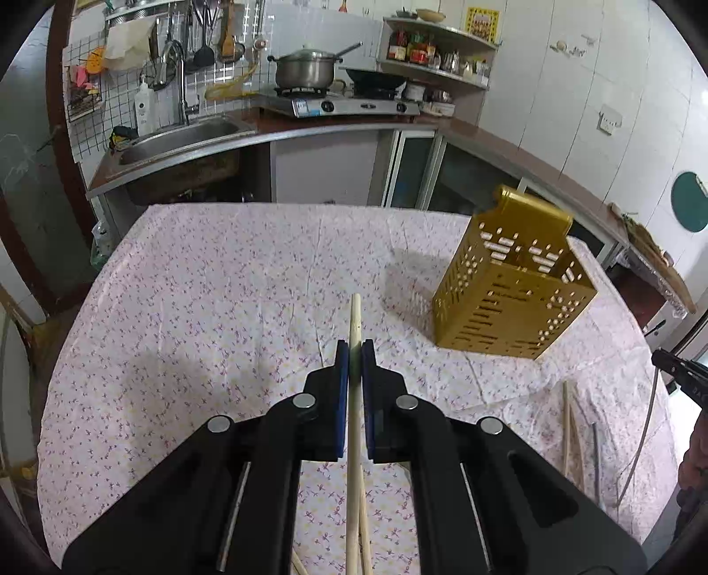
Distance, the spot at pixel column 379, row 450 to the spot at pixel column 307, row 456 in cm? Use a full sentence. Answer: The distance of the spot at pixel column 379, row 450 from the spot at pixel column 307, row 456 is about 1.9 cm.
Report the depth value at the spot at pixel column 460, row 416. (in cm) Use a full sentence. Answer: In camera coordinates, the spot at pixel column 460, row 416 has a depth of 23.7 cm.
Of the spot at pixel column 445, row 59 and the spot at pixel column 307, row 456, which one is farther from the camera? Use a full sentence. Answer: Ranking the spot at pixel column 307, row 456 and the spot at pixel column 445, row 59 by depth, the farther comes out as the spot at pixel column 445, row 59.
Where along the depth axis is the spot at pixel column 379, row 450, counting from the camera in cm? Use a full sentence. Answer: The distance from the camera to the spot at pixel column 379, row 450 comes out to 6.1 cm.
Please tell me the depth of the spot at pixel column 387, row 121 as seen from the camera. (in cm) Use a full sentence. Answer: The spot at pixel column 387, row 121 lies at roughly 105.8 cm from the camera.
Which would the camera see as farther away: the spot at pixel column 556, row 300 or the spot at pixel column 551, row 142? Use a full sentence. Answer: Between the spot at pixel column 556, row 300 and the spot at pixel column 551, row 142, the one lying at greater depth is the spot at pixel column 551, row 142.
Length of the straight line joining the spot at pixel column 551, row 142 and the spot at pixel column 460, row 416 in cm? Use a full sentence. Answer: The distance from the spot at pixel column 551, row 142 to the spot at pixel column 460, row 416 is 179.2 cm.
